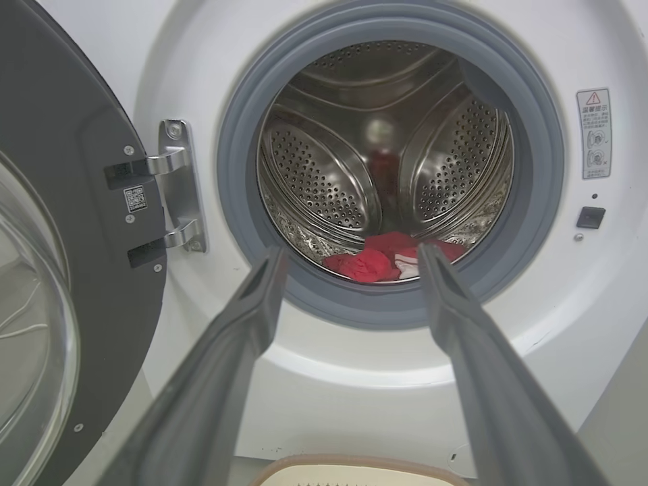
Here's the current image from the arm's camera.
Q: How far off is the spot at (58, 435) from whoever took this picture? (in inches) Format: JSON
A: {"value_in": 8.6}
Q: Say the depth of the spot at (168, 336). (in inches) Format: JSON
A: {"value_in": 17.3}
Q: does the spot at (445, 441) exceed 8 inches in distance from the camera
Format: JSON
A: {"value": true}
Q: I'd like to know the distance between the spot at (168, 336) and the spot at (445, 441). (in inches) Format: JSON
A: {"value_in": 16.1}
Q: Which lies at the greater depth: the spot at (114, 389) or the spot at (335, 67)? Format: JSON
A: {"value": "spot at (335, 67)"}
